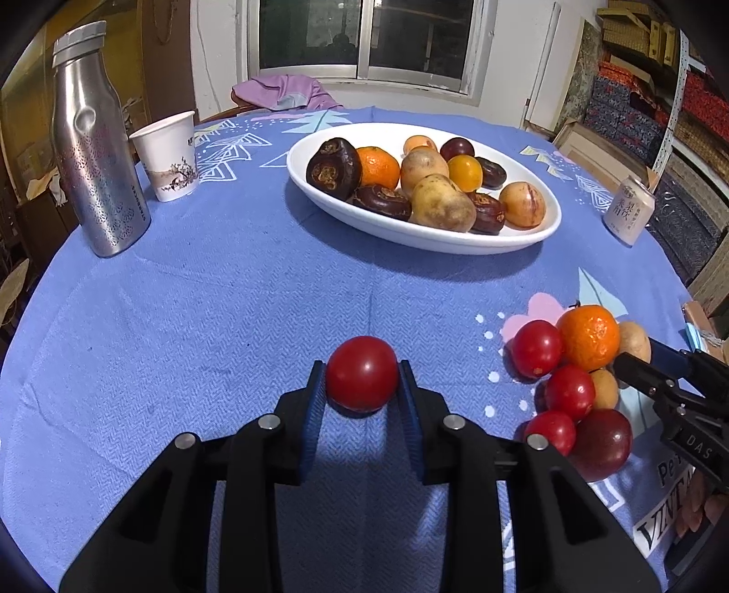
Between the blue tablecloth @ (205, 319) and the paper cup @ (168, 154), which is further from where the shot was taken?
The paper cup is more distant.
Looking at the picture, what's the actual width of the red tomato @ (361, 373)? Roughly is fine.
30 millimeters wide.
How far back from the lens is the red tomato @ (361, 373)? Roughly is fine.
105 millimeters from the camera.
